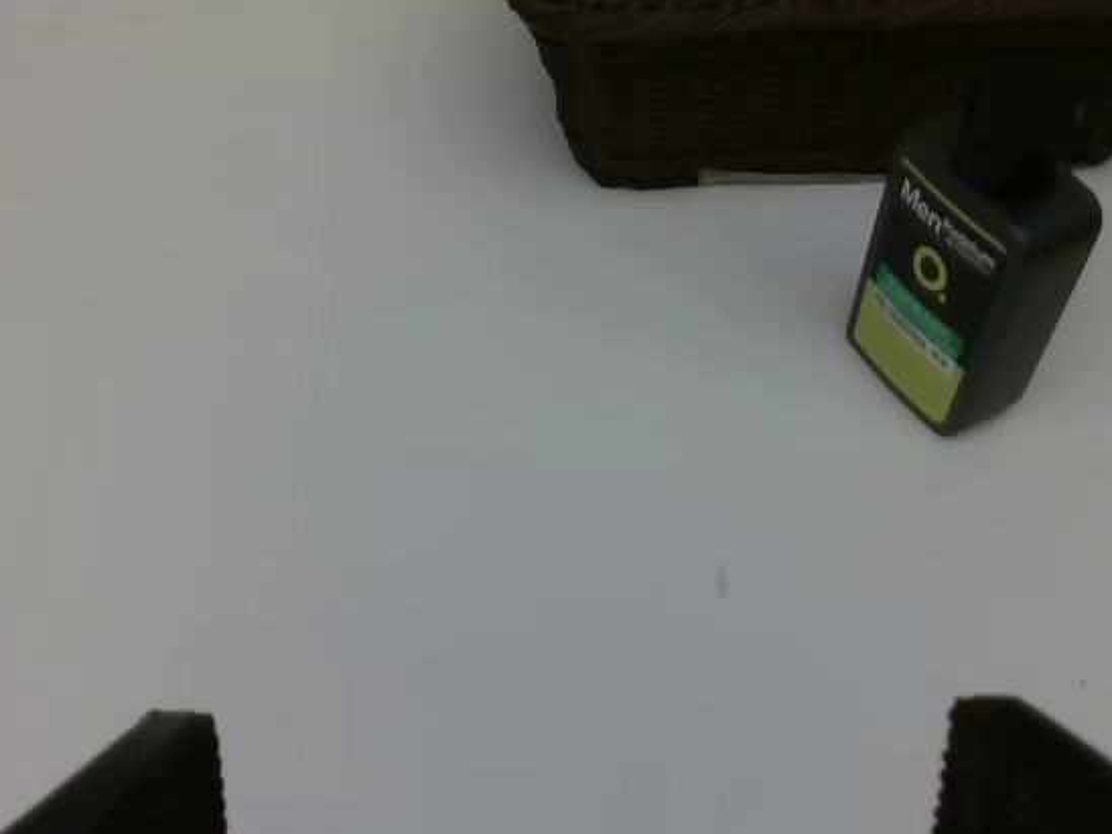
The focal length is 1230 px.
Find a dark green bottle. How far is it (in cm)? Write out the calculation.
Position in the image: (973, 276)
Edges: (882, 201), (1073, 292)
Span in the image = sqrt((1073 - 882)^2 + (292 - 201)^2) = 212 px
Physical span ≈ 6.5 cm
Depth = focal length * physical span / span in the image = 1230 * 6.5 / 212 = 37.7 cm
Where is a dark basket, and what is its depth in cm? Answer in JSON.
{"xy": [841, 72], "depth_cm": 46.5}
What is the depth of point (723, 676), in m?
0.38
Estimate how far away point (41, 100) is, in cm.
56.0
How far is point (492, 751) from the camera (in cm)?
36.5
